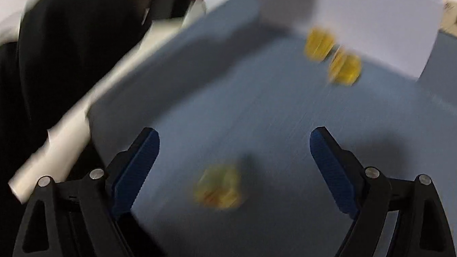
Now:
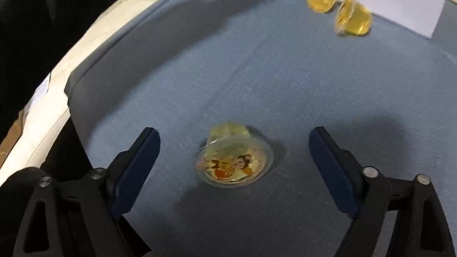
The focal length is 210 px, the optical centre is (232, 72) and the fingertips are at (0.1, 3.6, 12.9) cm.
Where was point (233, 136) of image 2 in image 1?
[237, 170]
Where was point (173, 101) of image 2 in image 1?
[185, 138]
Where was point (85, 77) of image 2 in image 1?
[107, 109]
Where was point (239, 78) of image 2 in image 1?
[243, 122]
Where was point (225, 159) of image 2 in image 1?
[230, 186]
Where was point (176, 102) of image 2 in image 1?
[187, 139]
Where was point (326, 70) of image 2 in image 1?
[317, 114]
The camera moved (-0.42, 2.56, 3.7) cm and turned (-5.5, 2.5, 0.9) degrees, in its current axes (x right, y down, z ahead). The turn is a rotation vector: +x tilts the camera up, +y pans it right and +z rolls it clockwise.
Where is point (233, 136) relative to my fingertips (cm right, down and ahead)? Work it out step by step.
In image 1: (237, 170)
Lens distortion: too large to triangulate
Depth ≈ 13.1 cm
Right of the camera = (x − centre x) × depth ÷ focal length = (233 − 232) × 13.1 ÷ 210 = 0.1 cm
Down from the camera = (y − centre y) × depth ÷ focal length = (136 − 72) × 13.1 ÷ 210 = 4.0 cm
From the fingertips = (right, down, depth) − fingertips = (0.1, 4.0, 13.1) − (0.1, 3.6, 12.9) = (0.0, 0.4, 0.2) cm
Would the fingertips close on that exact spot? yes
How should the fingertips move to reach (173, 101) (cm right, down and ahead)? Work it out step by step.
In image 1: (185, 138)
Lens distortion: too large to triangulate
Depth ≈ 19.0 cm
Right of the camera ≈ -5.6 cm
Down from the camera ≈ 2.7 cm
From the fingertips = (right, down, depth) − fingertips = (-5.6, 2.7, 19.0) − (0.1, 3.6, 12.9) = (-5.7, -0.9, 6.1) cm
Would the fingertips close on that exact spot? no
